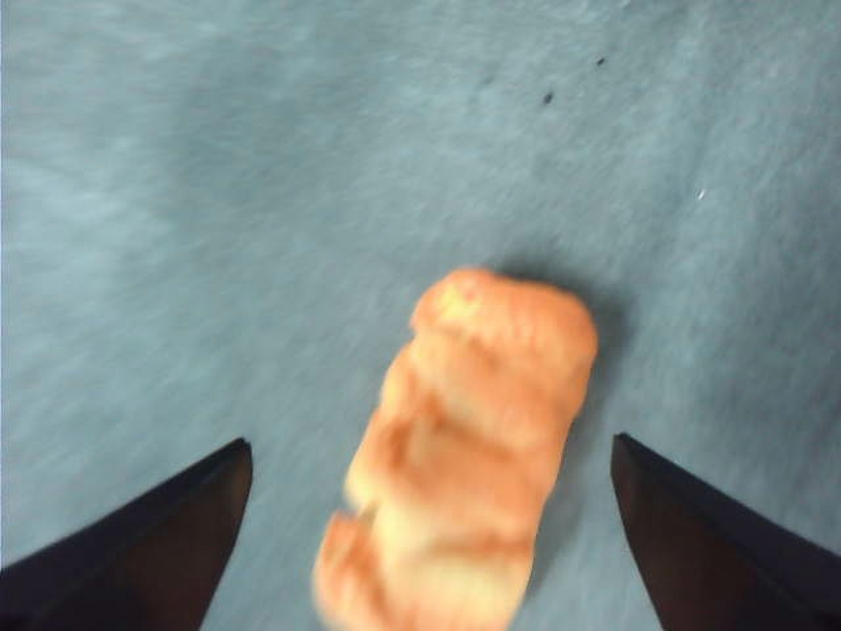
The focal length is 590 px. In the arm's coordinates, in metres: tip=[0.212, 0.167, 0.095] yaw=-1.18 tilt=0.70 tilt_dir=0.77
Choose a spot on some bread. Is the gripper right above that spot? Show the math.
Bread: pixel (459, 441)
Spot straight below the gripper: (475, 461)
Error right in the image ≈ -0.004 m
Error up in the image ≈ 0.005 m
Image right, in the arm's axes = (cos(yaw), sin(yaw)) = (cos(-1.18), sin(-1.18)) = (0.381, -0.925)
Image up, in the arm's axes = (-sin(yaw), cos(yaw)) = (0.925, 0.381)
Move = error right * image right + error up * image up = -0.004 * (0.381, -0.925) + 0.005 * (0.925, 0.381) = (0.003, 0.006) m
Target = tip + move = (0.212, 0.167) + (0.003, 0.006) = (0.215, 0.173) m
Length of the move = sqrt(0.003^2 + 0.006^2) = 0.007 m
Lined up (within 0.02 m)? 0.007 < 0.02, so yes
